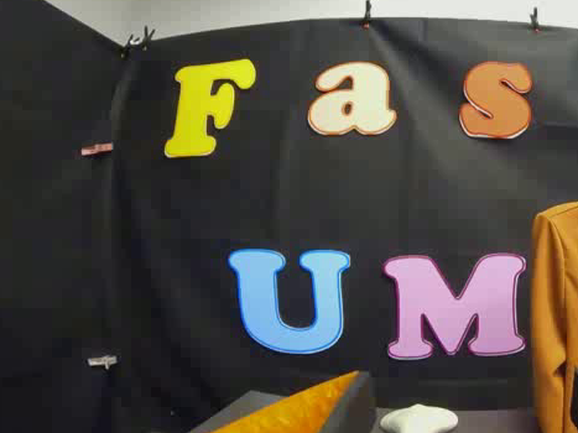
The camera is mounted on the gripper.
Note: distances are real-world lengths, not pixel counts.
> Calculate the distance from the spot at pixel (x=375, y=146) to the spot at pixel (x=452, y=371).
72.7 centimeters.
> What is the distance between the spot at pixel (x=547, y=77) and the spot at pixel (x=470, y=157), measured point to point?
37.3 centimeters.
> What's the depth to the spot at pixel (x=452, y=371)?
95.6 centimeters.
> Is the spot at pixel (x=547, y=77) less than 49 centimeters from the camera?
No.
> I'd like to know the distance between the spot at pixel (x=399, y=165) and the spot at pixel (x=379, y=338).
52.7 centimeters.
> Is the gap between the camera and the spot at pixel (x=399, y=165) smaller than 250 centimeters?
Yes.
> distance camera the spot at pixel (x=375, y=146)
104.3 centimeters.
